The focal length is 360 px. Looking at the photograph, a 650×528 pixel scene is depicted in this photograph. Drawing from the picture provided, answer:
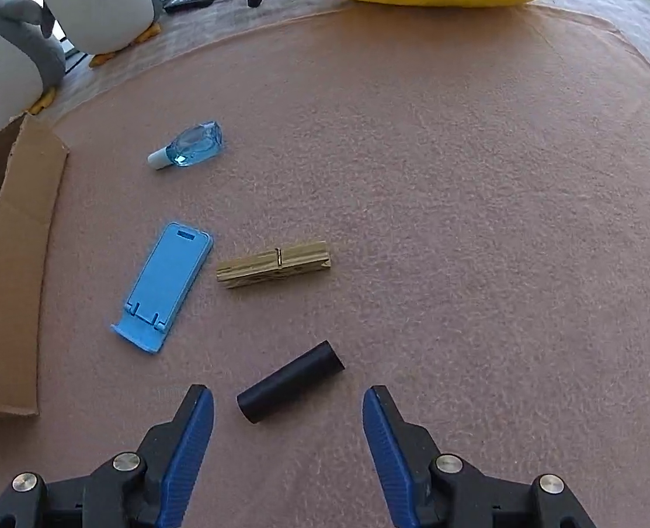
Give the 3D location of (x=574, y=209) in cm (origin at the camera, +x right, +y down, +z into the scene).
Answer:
(15.3, -3.7, 18.0)

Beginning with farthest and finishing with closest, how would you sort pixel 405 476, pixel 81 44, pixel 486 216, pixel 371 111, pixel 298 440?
pixel 81 44, pixel 371 111, pixel 486 216, pixel 298 440, pixel 405 476

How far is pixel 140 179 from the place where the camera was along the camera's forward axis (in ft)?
0.777

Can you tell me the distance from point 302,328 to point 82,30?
16.53 inches

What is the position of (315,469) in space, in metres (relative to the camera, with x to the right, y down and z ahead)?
(-0.003, 0.097, 0.150)

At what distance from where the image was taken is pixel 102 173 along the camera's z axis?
0.249 meters

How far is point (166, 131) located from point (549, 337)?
29.4cm

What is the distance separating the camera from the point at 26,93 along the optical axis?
0.307 m

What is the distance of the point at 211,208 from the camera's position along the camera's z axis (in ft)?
0.705

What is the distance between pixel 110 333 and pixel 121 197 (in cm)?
10.4

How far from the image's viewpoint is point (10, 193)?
7.43 inches

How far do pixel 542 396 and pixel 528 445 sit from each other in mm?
25

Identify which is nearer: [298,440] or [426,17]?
[298,440]

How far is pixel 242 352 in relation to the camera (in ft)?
0.584

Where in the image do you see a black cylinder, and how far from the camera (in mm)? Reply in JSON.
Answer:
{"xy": [291, 382], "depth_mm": 156}

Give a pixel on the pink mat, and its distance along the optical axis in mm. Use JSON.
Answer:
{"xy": [460, 186], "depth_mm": 196}

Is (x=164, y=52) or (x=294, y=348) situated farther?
(x=164, y=52)

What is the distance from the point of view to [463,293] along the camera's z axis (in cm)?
17.3

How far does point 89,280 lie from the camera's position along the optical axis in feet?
0.693

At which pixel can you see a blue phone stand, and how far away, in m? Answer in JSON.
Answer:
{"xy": [163, 285], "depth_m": 0.195}
